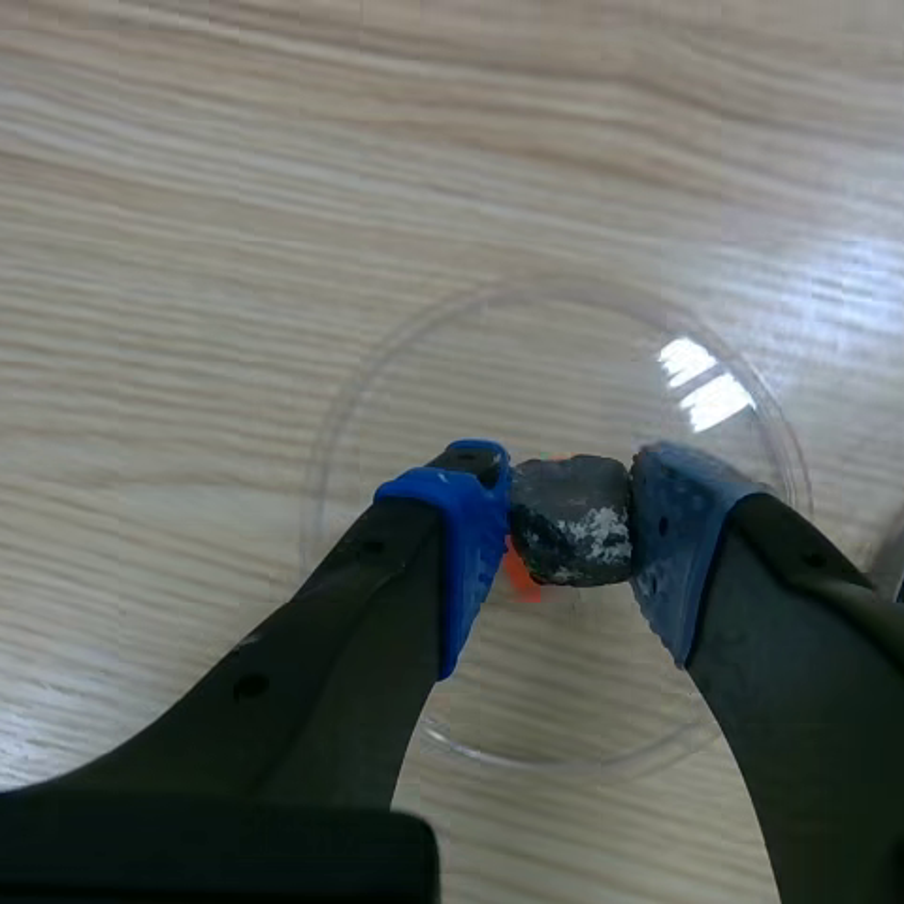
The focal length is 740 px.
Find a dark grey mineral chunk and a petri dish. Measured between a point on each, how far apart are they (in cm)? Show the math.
Dark grey mineral chunk: pixel (569, 507), depth ≈ 14.5 cm
Petri dish: pixel (548, 368), depth ≈ 14.3 cm
Gap in the image plane ≈ 2.7 cm
Depth gap = 14.5 - 14.3 = 0.2 cm
Straight-line distance = √(gap in the image plane² + depth gap²) = √(2.7² + 0.2²) = 2.7 cm
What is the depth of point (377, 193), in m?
0.147
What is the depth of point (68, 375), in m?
0.147
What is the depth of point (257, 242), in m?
0.147
